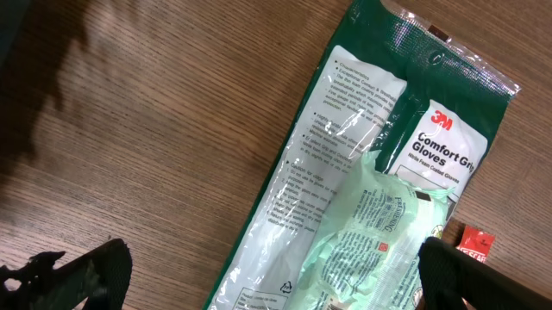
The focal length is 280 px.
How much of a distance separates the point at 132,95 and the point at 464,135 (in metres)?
0.214

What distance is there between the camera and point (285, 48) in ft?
0.579

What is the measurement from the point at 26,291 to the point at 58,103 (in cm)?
13.9

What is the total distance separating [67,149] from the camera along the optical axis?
165 millimetres

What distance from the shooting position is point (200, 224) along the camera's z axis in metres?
0.180

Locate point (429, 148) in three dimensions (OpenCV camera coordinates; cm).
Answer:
(9.8, -0.4, 18.0)

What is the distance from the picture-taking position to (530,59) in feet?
0.661

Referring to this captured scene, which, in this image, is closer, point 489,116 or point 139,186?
point 139,186

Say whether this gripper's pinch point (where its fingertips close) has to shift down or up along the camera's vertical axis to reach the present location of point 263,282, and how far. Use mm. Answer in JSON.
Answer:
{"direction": "down", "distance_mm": 45}

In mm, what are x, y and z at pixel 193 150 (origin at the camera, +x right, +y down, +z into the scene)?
(-52, -3, 175)

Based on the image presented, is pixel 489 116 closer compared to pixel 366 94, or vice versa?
pixel 366 94

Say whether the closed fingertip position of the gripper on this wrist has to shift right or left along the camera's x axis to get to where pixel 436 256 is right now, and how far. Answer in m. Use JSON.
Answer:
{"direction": "right", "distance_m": 0.050}

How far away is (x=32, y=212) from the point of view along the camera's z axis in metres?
0.166

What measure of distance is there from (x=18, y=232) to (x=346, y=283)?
19.6cm

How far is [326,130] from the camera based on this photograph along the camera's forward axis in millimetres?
170

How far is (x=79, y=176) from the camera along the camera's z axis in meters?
0.168

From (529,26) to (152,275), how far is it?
312mm

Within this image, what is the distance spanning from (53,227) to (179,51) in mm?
132

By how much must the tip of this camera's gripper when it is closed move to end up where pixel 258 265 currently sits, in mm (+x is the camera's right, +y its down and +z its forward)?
(-10, 31, 69)

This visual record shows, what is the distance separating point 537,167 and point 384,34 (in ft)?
0.521

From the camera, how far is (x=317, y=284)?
159 millimetres

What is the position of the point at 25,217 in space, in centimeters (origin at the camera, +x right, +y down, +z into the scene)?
(-15.1, 3.7, 16.6)

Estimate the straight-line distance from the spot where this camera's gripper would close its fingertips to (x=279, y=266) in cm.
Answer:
7.9

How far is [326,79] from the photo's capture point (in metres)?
0.169
